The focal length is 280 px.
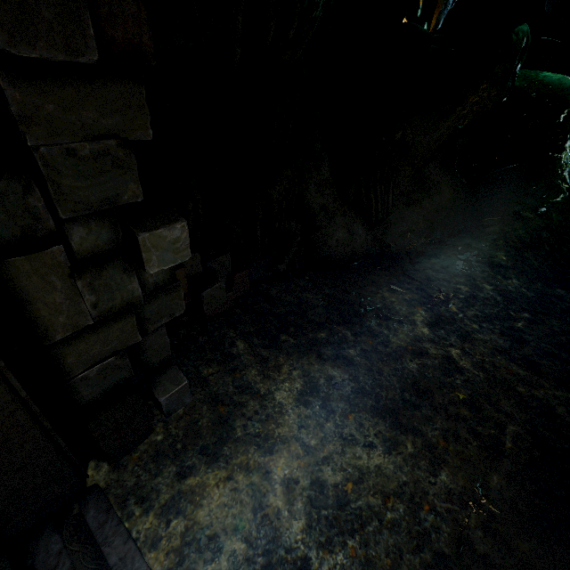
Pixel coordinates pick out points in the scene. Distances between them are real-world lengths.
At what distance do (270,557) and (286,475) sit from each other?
0.56 m

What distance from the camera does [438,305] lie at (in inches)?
197

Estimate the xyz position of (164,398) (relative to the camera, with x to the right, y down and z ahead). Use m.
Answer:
(-1.11, 1.04, 2.61)

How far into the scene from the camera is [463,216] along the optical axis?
8.16 meters

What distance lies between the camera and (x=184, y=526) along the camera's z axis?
2.23 meters

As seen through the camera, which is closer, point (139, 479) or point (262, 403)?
point (139, 479)

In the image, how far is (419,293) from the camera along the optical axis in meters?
5.35

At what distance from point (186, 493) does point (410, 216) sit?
7.13 meters

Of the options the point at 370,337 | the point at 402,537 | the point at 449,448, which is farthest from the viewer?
the point at 370,337

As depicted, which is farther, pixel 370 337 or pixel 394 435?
pixel 370 337

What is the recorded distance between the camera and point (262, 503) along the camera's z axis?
236 cm

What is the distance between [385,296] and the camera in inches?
201

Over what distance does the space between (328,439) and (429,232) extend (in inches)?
254

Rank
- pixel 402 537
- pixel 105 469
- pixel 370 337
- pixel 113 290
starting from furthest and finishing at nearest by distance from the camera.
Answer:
1. pixel 370 337
2. pixel 105 469
3. pixel 402 537
4. pixel 113 290

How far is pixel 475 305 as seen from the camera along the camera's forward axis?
502cm

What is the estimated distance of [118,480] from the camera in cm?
238

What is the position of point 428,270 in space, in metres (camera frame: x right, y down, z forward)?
(3.13, -0.32, 6.20)

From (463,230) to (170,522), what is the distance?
8.74m

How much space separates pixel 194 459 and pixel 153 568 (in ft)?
2.36

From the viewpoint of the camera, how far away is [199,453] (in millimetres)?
2629

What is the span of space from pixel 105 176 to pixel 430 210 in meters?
7.66

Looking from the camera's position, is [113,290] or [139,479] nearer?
[113,290]

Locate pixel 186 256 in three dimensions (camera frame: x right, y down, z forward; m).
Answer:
(-0.73, -0.21, 2.11)
